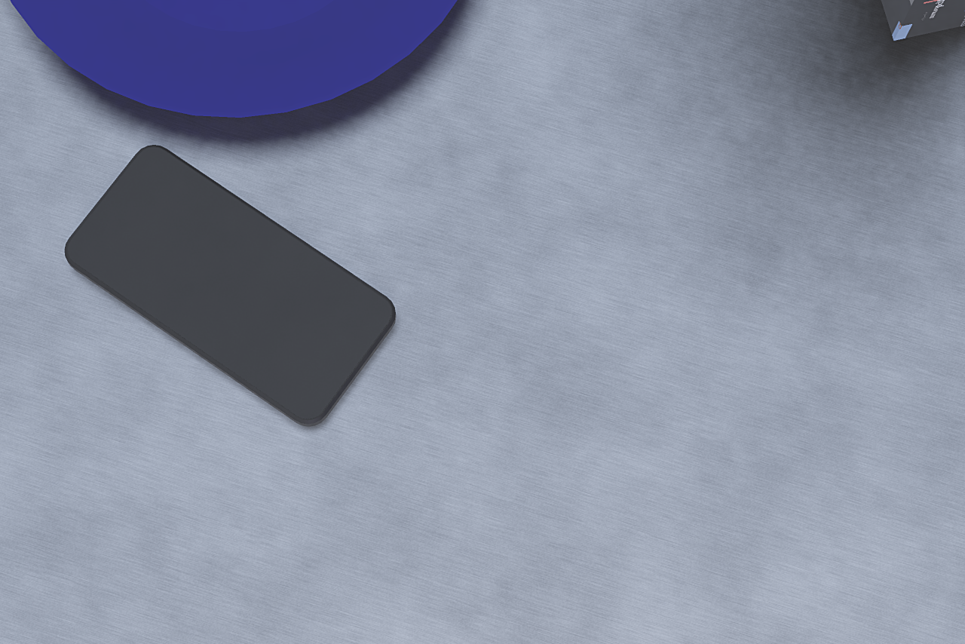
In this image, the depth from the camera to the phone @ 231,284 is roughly 949 mm.
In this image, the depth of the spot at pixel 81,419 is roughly 938 mm.
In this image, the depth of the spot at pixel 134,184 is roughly 962 mm.
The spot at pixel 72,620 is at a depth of 912 mm.
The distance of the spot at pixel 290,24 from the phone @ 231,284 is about 140 mm.
